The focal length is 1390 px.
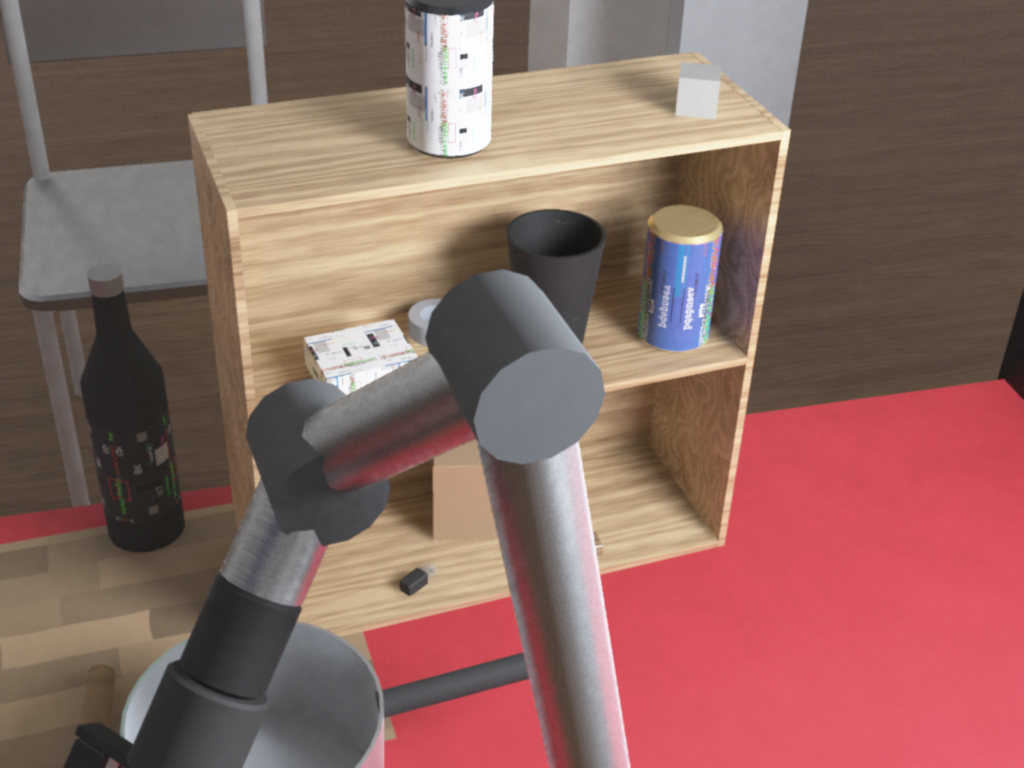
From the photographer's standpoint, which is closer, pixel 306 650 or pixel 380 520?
pixel 306 650

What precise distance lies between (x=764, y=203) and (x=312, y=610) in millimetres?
560

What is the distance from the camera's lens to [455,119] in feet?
3.475

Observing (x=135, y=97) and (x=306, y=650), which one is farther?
(x=135, y=97)

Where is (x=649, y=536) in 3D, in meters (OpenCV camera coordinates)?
(0.139, 0.154, 1.408)

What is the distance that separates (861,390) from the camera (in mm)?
2741

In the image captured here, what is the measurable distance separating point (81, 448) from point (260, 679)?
1.942 meters

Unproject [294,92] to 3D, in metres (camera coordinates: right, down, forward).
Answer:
(-0.594, -0.797, 3.797)

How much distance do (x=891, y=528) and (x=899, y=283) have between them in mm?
1739

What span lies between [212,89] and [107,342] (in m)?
2.693

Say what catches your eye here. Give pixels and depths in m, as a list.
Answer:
- box (461, 496): 1.361 m
- bottle (129, 425): 1.286 m

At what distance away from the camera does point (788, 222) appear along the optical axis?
3.285 m

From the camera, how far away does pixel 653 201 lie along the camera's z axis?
134.6 centimetres

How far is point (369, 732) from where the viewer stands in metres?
1.154

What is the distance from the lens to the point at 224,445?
2.543m

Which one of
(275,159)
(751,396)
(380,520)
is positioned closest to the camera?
(275,159)

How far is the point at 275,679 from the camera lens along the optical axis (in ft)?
3.897

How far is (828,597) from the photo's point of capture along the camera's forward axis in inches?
53.37
